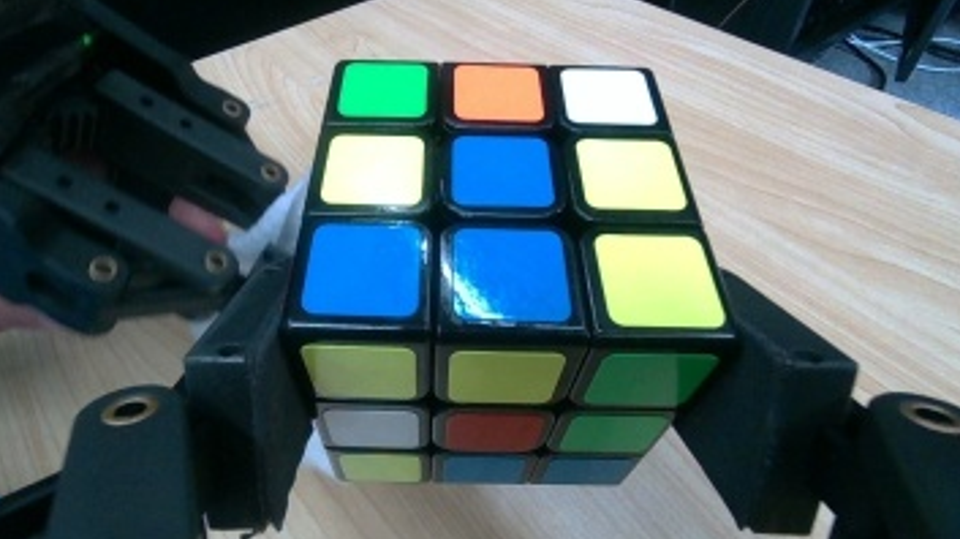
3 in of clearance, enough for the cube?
Yes.
